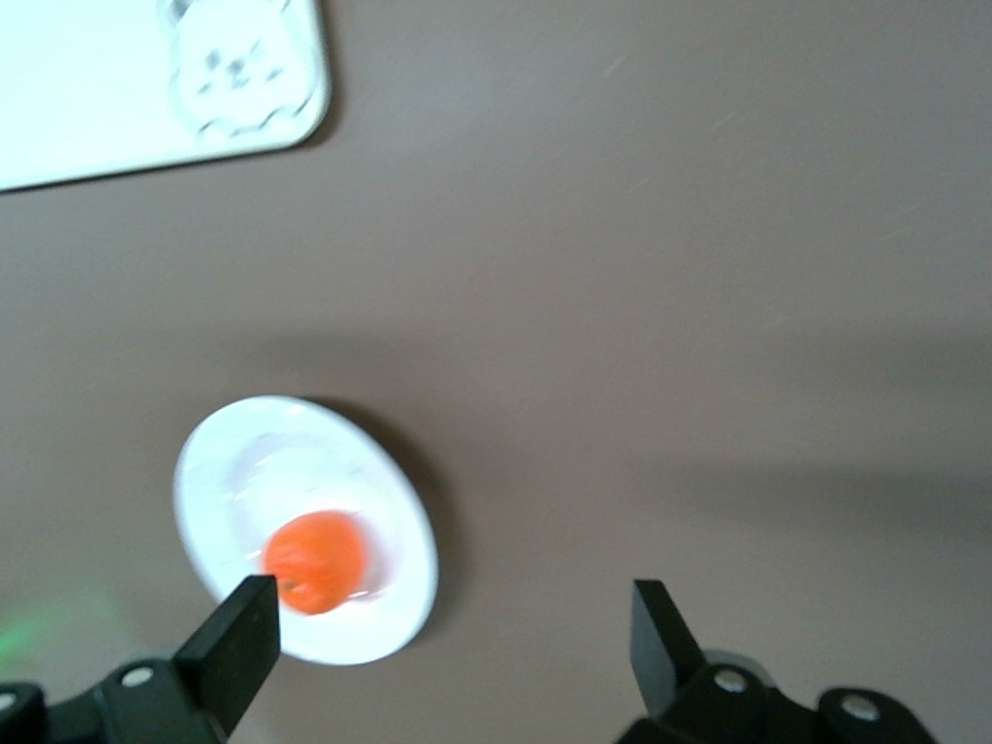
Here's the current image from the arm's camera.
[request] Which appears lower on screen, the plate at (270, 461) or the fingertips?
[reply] The fingertips are lower in the image.
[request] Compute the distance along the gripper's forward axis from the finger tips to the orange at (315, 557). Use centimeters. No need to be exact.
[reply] That'd be 26 cm.
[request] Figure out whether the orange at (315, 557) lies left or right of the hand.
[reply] Left.
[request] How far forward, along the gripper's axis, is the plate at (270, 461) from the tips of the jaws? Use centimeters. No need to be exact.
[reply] 30 cm along the approach axis.
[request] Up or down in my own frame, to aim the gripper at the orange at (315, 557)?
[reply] It's down in the gripper's frame.
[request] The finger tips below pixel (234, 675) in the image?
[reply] No.
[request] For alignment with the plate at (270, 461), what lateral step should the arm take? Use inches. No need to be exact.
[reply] About 7 in left, I think.
